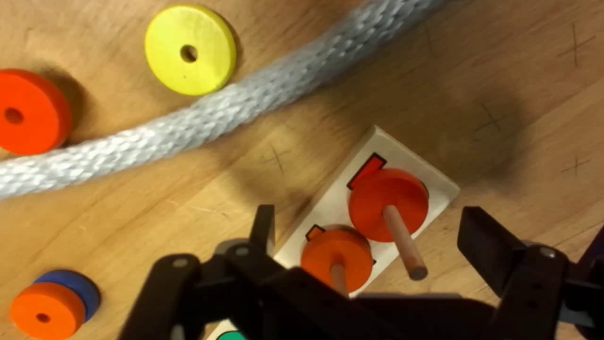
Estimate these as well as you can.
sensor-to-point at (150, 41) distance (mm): 142
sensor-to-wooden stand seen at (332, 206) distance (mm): 173
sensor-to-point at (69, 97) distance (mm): 162
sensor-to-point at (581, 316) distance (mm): 114
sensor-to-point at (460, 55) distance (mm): 153
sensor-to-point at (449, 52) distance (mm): 153
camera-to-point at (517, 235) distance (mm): 192
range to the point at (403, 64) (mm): 155
